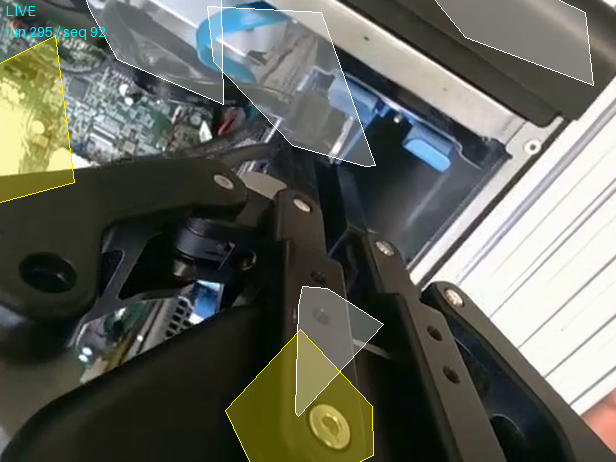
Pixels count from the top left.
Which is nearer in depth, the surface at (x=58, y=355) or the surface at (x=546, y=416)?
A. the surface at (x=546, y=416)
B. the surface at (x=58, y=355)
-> B
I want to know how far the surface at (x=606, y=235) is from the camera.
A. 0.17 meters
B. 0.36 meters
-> B
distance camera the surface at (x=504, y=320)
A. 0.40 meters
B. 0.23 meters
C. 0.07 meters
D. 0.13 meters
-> A
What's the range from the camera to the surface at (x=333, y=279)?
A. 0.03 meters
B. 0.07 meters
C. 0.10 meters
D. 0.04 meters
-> C
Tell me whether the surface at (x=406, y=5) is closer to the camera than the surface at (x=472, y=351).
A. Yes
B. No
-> B
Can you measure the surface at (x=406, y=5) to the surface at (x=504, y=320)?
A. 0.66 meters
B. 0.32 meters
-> B
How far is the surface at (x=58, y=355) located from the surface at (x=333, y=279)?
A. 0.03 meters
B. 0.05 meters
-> B
